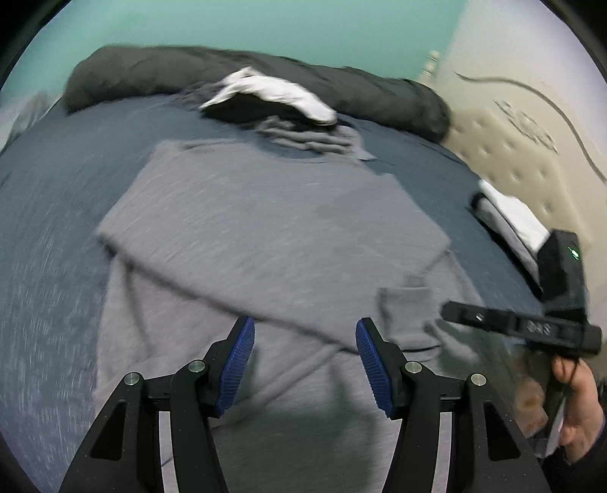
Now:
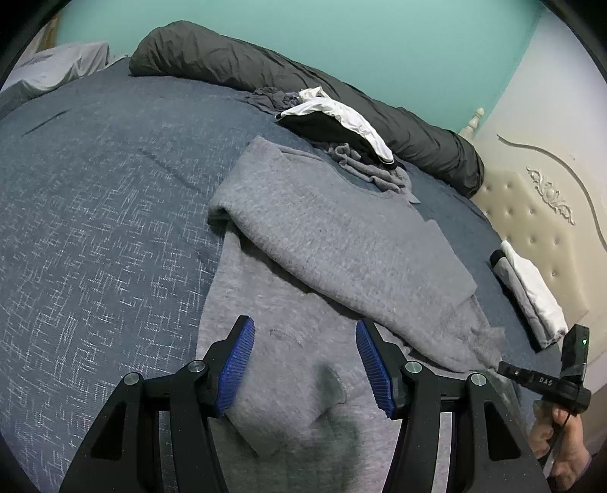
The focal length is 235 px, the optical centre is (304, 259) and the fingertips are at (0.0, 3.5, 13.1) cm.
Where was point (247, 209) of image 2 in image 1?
[124, 228]
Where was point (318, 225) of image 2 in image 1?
[212, 219]
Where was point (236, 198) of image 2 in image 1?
[116, 219]
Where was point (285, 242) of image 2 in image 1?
[160, 251]
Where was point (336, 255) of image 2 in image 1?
[229, 248]
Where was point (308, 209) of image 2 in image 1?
[204, 204]
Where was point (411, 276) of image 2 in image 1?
[338, 249]
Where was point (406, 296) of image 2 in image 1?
[329, 278]
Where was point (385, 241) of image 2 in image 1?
[305, 214]
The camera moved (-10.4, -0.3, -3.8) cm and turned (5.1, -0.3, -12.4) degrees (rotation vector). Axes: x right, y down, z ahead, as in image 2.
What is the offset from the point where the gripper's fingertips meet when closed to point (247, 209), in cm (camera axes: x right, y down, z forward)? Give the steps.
In image 1: (124, 228)
Lens distortion: too large to triangulate
Depth ≈ 21.0 cm
Right of the camera ≈ -5.2 cm
Down from the camera ≈ -4.6 cm
Offset = (right, down, depth) − fingertips = (-5.2, -4.6, 21.0) − (0.0, 3.5, 13.1) = (-5.2, -8.1, 7.9) cm
Between the fingers? no
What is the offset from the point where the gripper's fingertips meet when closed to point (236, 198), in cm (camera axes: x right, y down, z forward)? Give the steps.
In image 1: (116, 219)
Lens distortion: too large to triangulate
Depth ≈ 21.2 cm
Right of the camera ≈ -6.4 cm
Down from the camera ≈ -5.7 cm
Offset = (right, down, depth) − fingertips = (-6.4, -5.7, 21.2) − (0.0, 3.5, 13.1) = (-6.4, -9.2, 8.1) cm
Between the fingers? no
